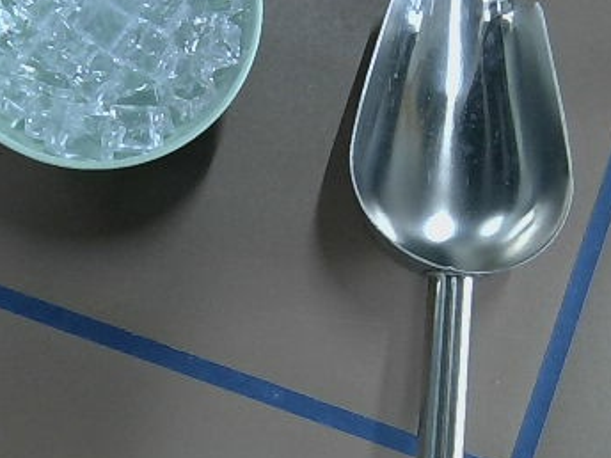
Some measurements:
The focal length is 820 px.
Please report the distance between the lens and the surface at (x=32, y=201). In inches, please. Its depth is about 14.6 in.
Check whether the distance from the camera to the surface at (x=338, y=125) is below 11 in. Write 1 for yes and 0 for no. 0
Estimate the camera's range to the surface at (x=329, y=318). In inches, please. I'd estimate 15.1 in.
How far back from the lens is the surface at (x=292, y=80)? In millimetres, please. The surface at (x=292, y=80) sits about 395 mm away.
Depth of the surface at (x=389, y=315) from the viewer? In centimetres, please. It's about 38.8 cm away.
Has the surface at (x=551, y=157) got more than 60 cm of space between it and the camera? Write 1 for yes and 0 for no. 0
